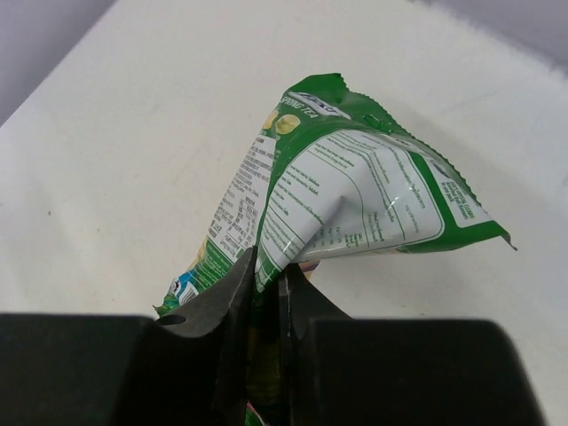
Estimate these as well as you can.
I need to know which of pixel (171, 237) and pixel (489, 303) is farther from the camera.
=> pixel (171, 237)
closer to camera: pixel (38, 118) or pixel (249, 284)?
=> pixel (249, 284)
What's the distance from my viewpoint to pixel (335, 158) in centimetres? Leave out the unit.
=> 11.5
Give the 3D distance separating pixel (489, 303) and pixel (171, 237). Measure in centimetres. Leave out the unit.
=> 30.6
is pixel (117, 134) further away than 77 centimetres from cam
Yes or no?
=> no
